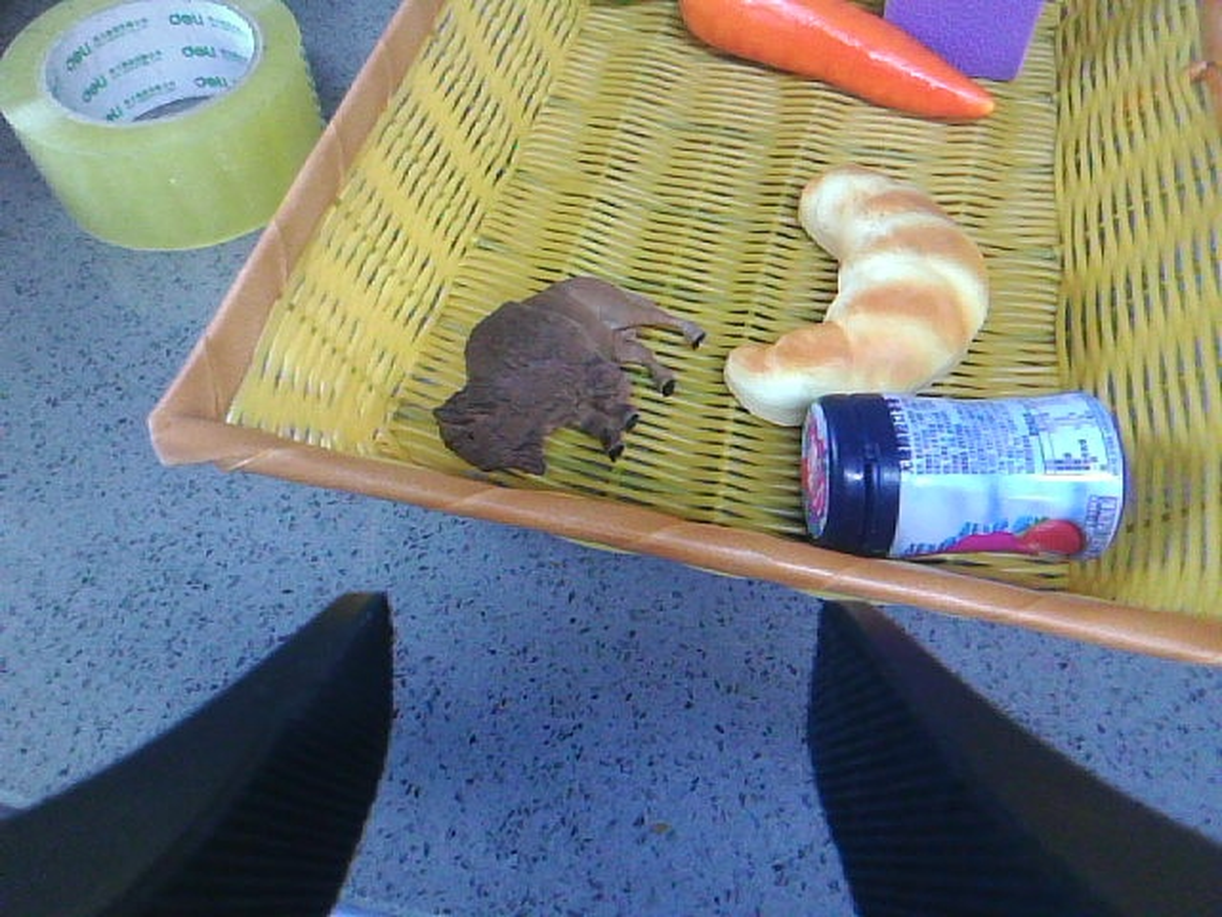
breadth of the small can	4cm
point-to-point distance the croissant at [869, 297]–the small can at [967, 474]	7cm
